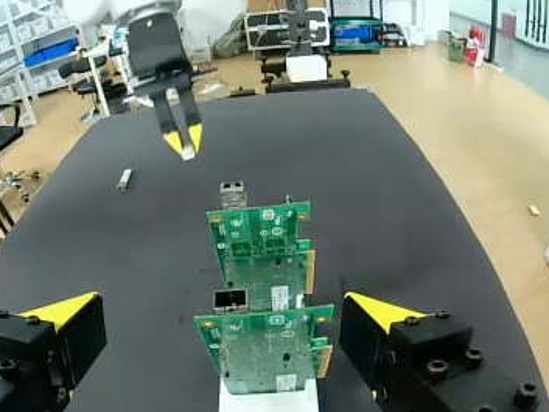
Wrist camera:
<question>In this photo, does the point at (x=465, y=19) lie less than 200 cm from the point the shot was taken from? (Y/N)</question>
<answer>N</answer>
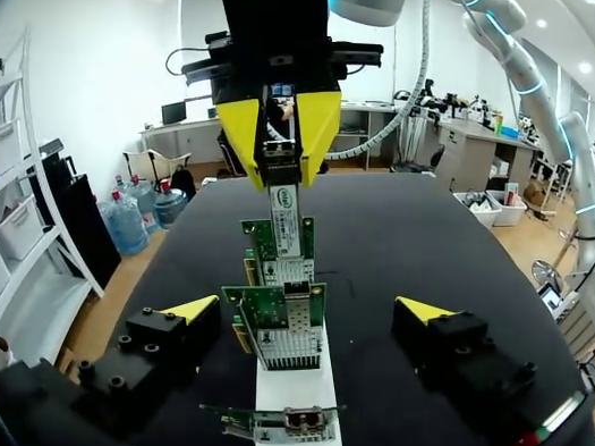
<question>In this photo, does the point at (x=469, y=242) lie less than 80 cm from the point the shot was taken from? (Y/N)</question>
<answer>Y</answer>
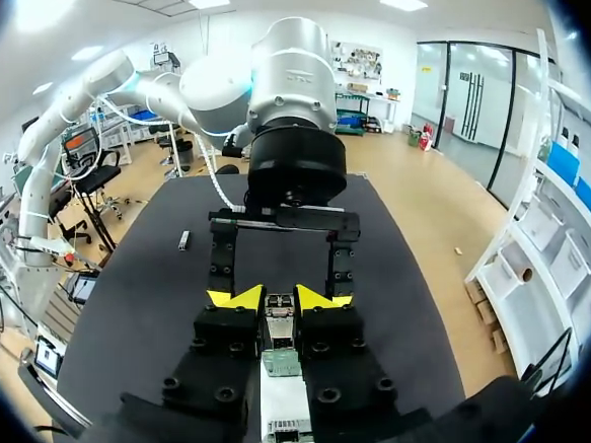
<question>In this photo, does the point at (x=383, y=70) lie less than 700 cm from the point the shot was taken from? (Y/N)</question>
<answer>Y</answer>
